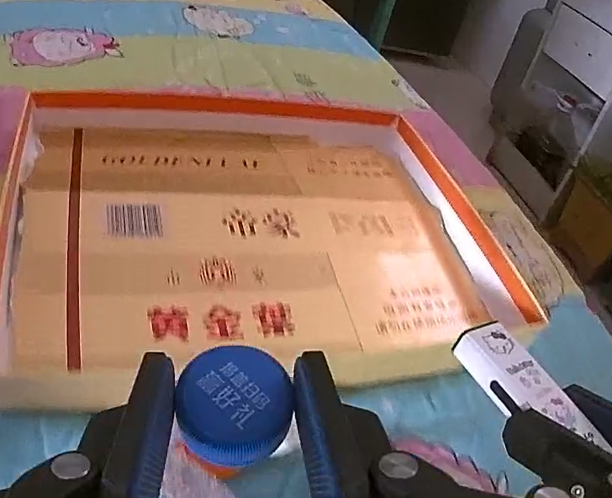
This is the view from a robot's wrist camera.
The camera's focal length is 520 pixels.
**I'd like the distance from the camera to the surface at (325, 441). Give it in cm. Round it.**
about 9cm

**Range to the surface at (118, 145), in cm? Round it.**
about 34cm

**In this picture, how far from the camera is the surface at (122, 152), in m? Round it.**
about 0.34m

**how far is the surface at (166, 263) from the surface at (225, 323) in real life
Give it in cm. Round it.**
about 5cm

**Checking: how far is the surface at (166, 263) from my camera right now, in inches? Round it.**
about 11in

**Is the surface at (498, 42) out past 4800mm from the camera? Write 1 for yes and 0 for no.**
0

